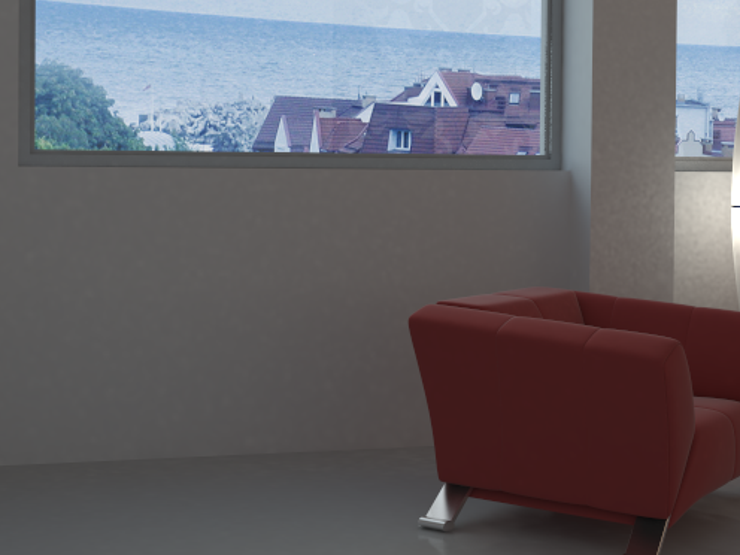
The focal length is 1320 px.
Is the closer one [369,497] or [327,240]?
[369,497]

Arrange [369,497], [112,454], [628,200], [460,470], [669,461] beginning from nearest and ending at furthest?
[669,461]
[460,470]
[369,497]
[112,454]
[628,200]

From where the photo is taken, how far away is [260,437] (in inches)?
221

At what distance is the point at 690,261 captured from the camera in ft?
20.1

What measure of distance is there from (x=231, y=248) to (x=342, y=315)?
0.56 metres

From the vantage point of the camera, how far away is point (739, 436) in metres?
4.58

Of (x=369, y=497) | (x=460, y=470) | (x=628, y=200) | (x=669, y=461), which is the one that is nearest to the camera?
(x=669, y=461)

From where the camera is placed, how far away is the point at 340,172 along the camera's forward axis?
561 centimetres

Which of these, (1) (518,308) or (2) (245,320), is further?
(2) (245,320)

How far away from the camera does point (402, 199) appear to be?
570cm

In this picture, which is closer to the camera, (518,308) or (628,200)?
(518,308)

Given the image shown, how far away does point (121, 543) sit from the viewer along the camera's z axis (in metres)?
4.25

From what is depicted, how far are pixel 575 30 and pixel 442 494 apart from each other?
2.32m

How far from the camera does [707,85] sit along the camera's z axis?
6.22 metres

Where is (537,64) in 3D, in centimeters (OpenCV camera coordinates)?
(76, -96, 597)

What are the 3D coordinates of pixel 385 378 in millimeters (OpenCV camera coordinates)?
(65, 430, 5738)

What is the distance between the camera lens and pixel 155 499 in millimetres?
4818

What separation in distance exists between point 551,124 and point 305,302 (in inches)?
55.1

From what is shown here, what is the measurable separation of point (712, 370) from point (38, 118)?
2.82m

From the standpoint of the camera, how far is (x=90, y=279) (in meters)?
5.34

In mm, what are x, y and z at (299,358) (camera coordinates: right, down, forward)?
(-301, 342, 5619)

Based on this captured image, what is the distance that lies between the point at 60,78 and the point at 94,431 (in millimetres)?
1455

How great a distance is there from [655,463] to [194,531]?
150 centimetres
